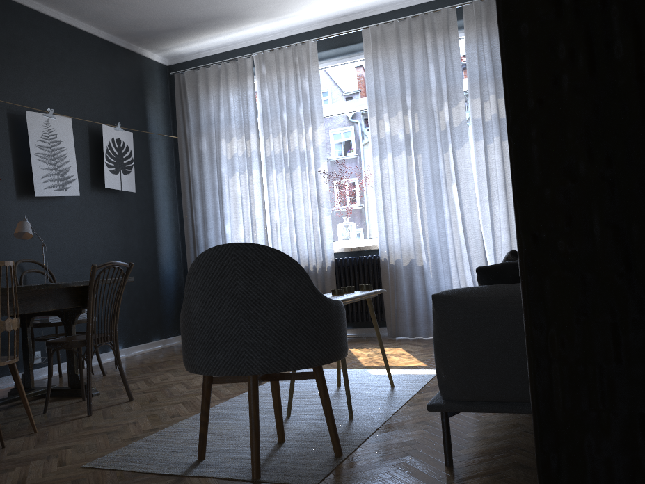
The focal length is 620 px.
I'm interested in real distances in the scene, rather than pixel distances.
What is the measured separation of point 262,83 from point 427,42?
62.7 inches

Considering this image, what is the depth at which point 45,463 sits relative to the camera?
2456 millimetres

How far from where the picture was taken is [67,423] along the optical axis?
312cm

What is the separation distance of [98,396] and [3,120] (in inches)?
89.8

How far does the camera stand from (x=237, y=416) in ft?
9.79

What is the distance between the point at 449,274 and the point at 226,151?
8.21 feet

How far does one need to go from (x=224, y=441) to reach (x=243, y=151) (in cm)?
392

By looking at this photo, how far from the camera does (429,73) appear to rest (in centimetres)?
531

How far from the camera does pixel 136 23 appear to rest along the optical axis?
219 inches

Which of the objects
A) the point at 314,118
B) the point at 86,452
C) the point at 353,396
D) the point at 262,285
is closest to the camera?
the point at 262,285

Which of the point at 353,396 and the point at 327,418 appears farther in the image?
the point at 353,396

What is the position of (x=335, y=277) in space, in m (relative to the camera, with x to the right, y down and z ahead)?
(0.12, 0.33, 5.73)

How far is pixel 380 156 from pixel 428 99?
63 centimetres

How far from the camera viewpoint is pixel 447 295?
203cm

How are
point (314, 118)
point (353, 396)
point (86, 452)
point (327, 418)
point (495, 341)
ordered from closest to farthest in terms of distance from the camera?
point (495, 341)
point (327, 418)
point (86, 452)
point (353, 396)
point (314, 118)

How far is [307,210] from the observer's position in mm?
5721

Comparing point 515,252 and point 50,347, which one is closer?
point 515,252

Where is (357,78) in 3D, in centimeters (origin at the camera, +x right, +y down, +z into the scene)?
(34, -158, 599)

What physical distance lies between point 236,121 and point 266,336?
4.29 meters

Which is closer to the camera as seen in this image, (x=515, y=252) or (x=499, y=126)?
(x=515, y=252)

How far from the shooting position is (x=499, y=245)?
5.06 m

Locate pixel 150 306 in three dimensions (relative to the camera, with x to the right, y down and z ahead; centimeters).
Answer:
(-168, 63, 598)

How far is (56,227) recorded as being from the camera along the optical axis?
4.98m
